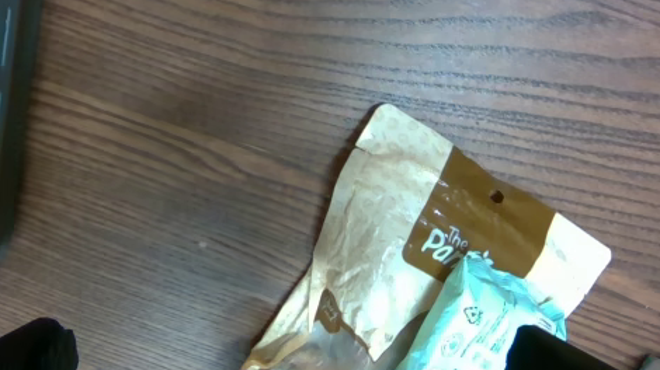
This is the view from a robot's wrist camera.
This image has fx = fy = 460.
Say the depth of the surface at (274, 62). Answer in centimeters. -> 23.5 cm.
depth from camera for the surface at (294, 252)
Answer in centimeters. -> 25.8 cm.
Using depth, how far is the surface at (537, 3) from the surface at (635, 266) in centimeters? -> 15.5 cm.
